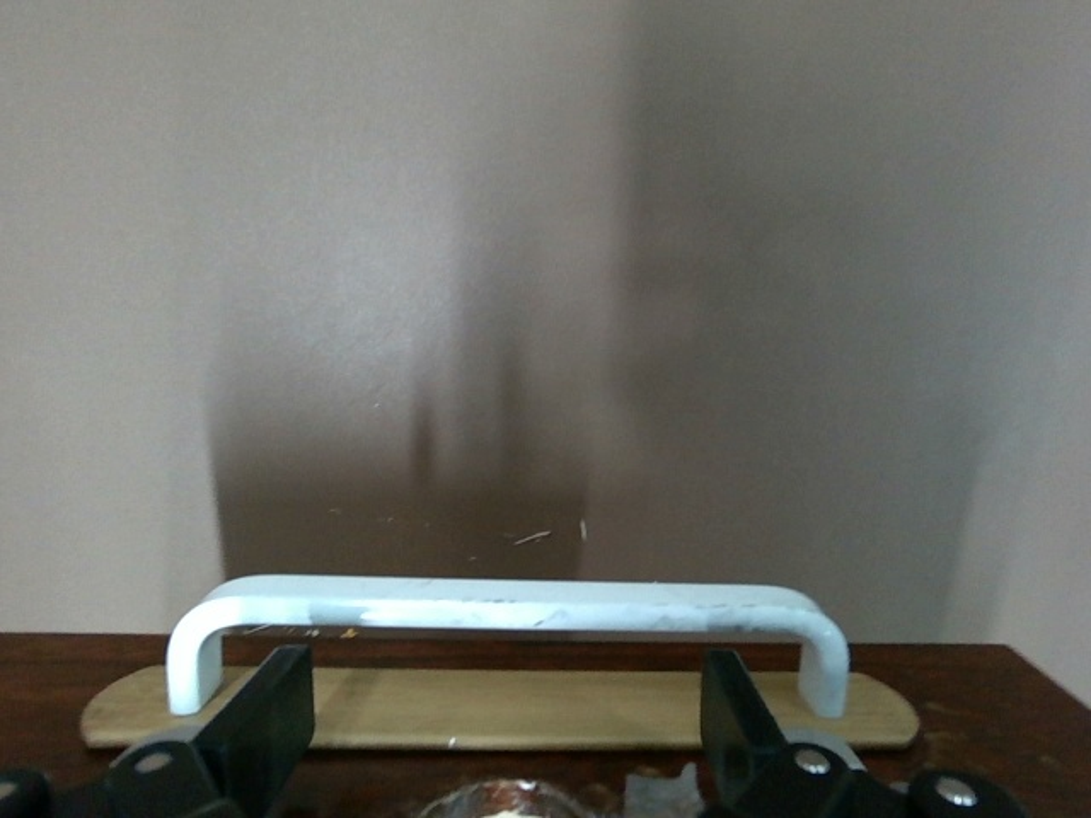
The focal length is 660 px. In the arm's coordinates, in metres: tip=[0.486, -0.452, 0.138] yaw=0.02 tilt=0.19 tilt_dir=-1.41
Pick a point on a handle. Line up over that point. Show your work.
Handle: pixel (512, 605)
Spot straight below the gripper: (518, 463)
Offset right in the image: about 0.001 m
Offset up in the image: about 0.017 m (measured parallel to the ground, though from here the point appears below the landing spot)
Image right, in the arm's axes = (cos(yaw), sin(yaw)) = (cos(0.02), sin(0.02)) = (1.000, 0.020)
Image up, in the arm's axes = (-sin(yaw), cos(yaw)) = (-0.020, 1.000)
Move = offset right * image right + offset up * image up = 0.001 * (1.000, 0.020) + 0.017 * (-0.020, 1.000) = (0.001, 0.017) m
Goal = tip + move = (0.486, -0.452) + (0.001, 0.017) = (0.487, -0.435) m
Length of the move = sqrt(0.001^2 + 0.017^2) = 0.017 m
Already lined up (within 0.02 m)? 0.017 < 0.02, so yes
